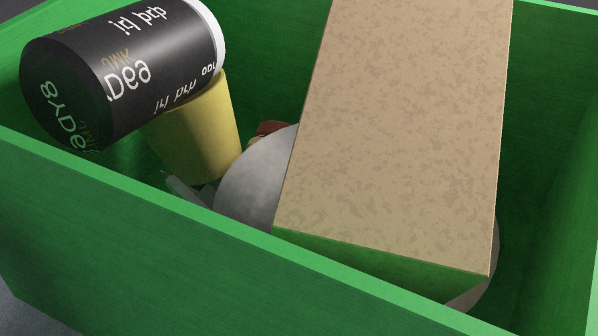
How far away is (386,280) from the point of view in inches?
11.39

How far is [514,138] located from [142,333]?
347mm

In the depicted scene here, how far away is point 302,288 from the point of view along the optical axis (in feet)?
0.742

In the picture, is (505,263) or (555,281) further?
(505,263)

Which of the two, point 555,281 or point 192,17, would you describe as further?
point 192,17

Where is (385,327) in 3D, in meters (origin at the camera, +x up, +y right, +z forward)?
(-0.065, 0.035, 0.214)

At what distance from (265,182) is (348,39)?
16.9 cm

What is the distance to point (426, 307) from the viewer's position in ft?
0.657

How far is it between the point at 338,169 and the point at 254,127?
0.370 meters

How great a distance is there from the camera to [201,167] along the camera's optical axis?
0.439 m

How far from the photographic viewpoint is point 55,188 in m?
0.282

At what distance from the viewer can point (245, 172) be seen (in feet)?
1.394

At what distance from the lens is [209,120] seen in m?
0.420

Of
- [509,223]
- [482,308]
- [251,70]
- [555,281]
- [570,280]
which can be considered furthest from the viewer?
[251,70]

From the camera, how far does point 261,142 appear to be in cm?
44.3

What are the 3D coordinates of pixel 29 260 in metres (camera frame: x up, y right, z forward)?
(-0.067, -0.196, 0.380)

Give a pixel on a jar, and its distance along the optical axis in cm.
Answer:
(119, 70), 33.1 cm

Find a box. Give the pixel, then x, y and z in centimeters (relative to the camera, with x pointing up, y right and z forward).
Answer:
(402, 143), at (1.3, 5.3, 26.7)

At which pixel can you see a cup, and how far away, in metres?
(197, 135), 0.421 metres

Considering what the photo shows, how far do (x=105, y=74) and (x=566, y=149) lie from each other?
0.373 m
